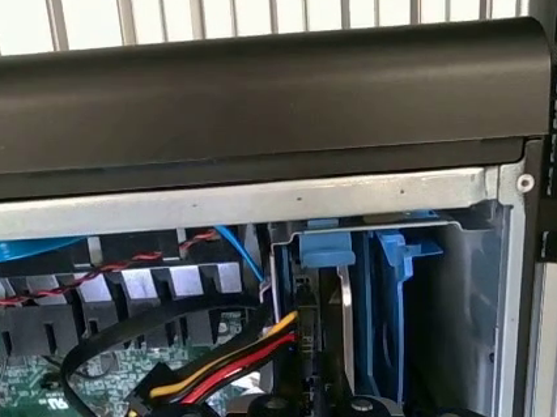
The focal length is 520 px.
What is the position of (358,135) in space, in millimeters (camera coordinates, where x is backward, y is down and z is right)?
(-136, -19, 21)

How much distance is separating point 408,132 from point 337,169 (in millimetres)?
21

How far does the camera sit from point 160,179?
0.453 ft

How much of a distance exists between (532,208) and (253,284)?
0.117 m

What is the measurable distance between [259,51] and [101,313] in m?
0.150

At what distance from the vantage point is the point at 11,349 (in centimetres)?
23.5

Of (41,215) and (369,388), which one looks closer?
(41,215)

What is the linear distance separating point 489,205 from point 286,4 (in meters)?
0.191

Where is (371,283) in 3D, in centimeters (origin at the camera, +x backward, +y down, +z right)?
(-20.9, 3.0, 3.8)

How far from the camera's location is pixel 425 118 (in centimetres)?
13.5

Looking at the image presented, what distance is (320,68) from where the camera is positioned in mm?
134

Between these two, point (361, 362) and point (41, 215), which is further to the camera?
point (361, 362)

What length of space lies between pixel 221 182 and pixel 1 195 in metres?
0.060

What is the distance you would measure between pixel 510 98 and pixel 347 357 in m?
0.097

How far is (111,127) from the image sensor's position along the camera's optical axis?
13.3 centimetres

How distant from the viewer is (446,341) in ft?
0.694

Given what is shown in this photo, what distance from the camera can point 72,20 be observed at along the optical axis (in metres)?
0.293

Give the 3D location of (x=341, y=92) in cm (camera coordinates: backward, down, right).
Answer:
(-13.4, -3.0, 1.6)

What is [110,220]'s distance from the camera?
0.461 feet

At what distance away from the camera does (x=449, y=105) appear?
13.5cm

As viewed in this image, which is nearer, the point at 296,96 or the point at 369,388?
the point at 296,96
